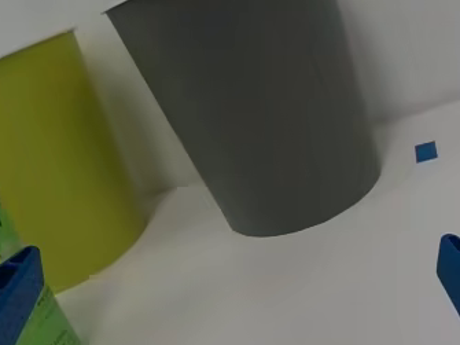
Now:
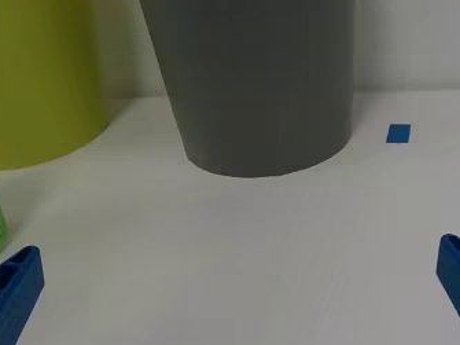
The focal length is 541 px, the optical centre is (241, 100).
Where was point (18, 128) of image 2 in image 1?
[66, 245]
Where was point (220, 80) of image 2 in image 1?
[245, 145]
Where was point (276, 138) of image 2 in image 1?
[312, 185]
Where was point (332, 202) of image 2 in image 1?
[383, 231]
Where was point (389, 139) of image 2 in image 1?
[417, 160]
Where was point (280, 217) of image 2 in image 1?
[338, 259]
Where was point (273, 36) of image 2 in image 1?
[283, 91]
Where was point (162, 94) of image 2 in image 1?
[192, 180]
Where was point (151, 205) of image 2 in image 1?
[212, 282]
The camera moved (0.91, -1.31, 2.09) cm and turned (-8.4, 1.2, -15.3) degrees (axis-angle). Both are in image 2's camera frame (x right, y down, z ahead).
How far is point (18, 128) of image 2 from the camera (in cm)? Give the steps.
In image 1: (66, 245)
Lens distortion: small
Without the rotation = (66, 245) rotated by (8.4, -1.2, 15.3) degrees = (36, 113)
Parallax in x = 36 - 18 = 18 px
Pixels from centre = 36 - 241 = -205 px
Depth = (focal length * move right - pixels from centre * move ahead) / parallax = (541 * 0.91 - (-205) * 2.09) / 18 = (492.31 - (-428.45)) / 18 = 920.76 / 18 = 51.2 cm
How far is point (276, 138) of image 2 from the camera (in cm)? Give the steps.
In image 1: (312, 185)
Lens distortion: small
Without the rotation = (312, 185) rotated by (8.4, -1.2, 15.3) degrees = (286, 120)
Parallax in y = 120 - 138 = -18 px
Pixels from centre = 120 - 100 = 20 px
Depth = (focal length * move down - pixels from centre * move ahead) / parallax = (541 * (-1.31) - 20 * 2.09) / (-18) = (-708.71 - 41.8) / (-18) = -750.51 / (-18) = 41.7 cm
